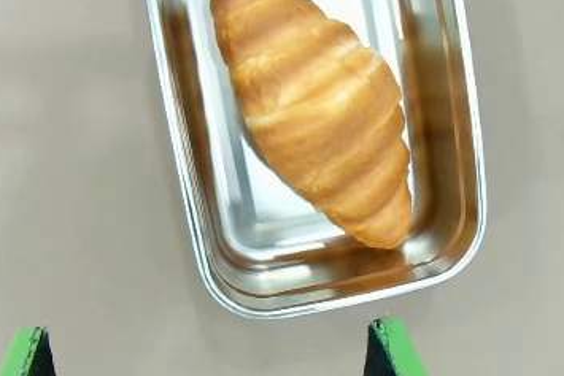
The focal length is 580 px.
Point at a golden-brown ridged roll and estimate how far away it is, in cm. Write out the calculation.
Position in the image: (318, 95)
Opposite edges: (255, 143), (389, 69)
Size in the image = √((389 − 255)² + (143 − 69)²) = 153 px
Physical size ≈ 7.0 cm
Distance = focal length × physical size / size in the image = 580 × 7.0 / 153 = 26.5 cm
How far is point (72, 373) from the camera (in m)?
0.308
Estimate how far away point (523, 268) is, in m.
0.309
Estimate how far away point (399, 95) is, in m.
0.261
